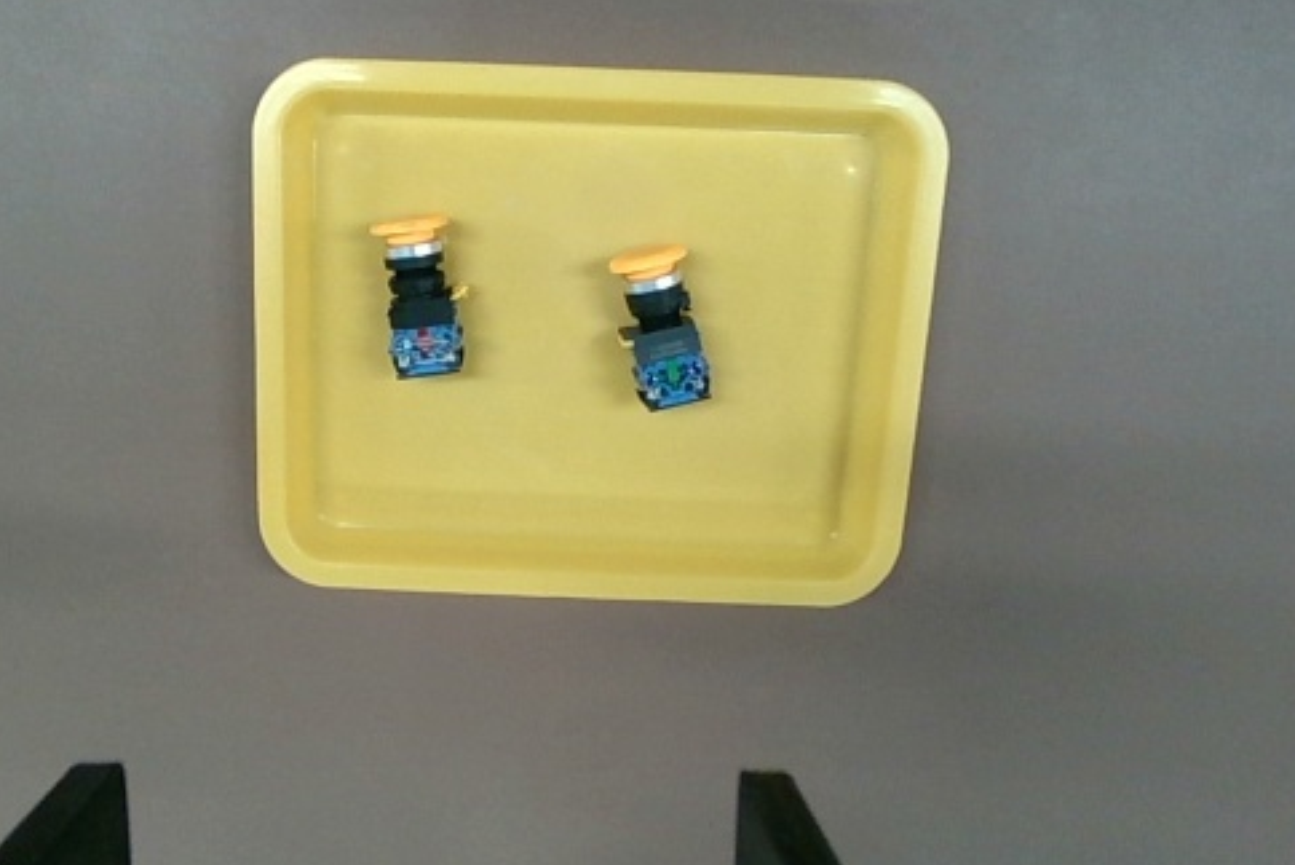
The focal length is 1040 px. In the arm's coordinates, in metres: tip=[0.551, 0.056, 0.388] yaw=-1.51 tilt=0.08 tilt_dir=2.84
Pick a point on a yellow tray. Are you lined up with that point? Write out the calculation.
Yellow tray: at (520, 475)
Spot straight below the gripper: (504, 393)
Error right in the picture ≈ 0.008 m
Error up in the picture ≈ -0.045 m
Picture right, in the arm's axes = (cos(yaw), sin(yaw)) = (cos(-1.51), sin(-1.51)) = (0.061, -0.998)
Picture up, in the arm's axes = (-sin(yaw), cos(yaw)) = (0.998, 0.061)
Move = error right · picture right + error up · picture up = 0.008 · (0.061, -0.998) + (-0.045) · (0.998, 0.061) = (-0.044, -0.011) m
Goal = tip + move = (0.551, 0.056) + (-0.044, -0.011) = (0.507, 0.045) m
Length of the move = √((-0.044)² + (-0.011)²) = 0.045 m
Lined up (within 0.02 m)? 0.045 ≥ 0.02, so no
